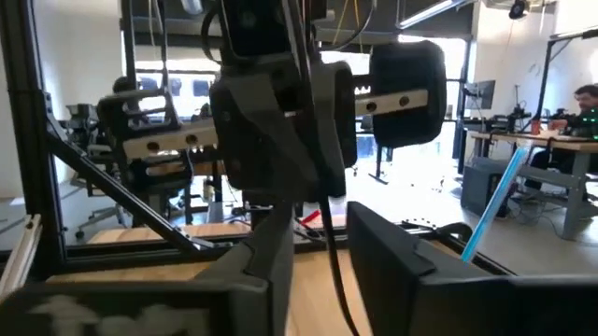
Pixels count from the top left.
Of the two, pixel column 391, row 75 and pixel column 95, row 36, which one is farther back? Answer: Pixel column 95, row 36.
Say which is nearer to the lens: pixel column 276, row 77 or pixel column 45, row 118. Answer: Pixel column 276, row 77.
Next, the distance between pixel column 40, row 208 and pixel column 182, row 232. I need it in centimeters. A rough figure will do. Answer: 22 cm.
Camera distance of pixel column 40, row 208 in centimeters? A rough figure will do. Answer: 48 cm.
Camera distance of pixel column 182, row 232 in centimeters? A rough figure will do. Answer: 55 cm.
Checking: how far is pixel column 66, row 90 from my camera right now in centimeters? A rough figure will do. Answer: 334 cm.
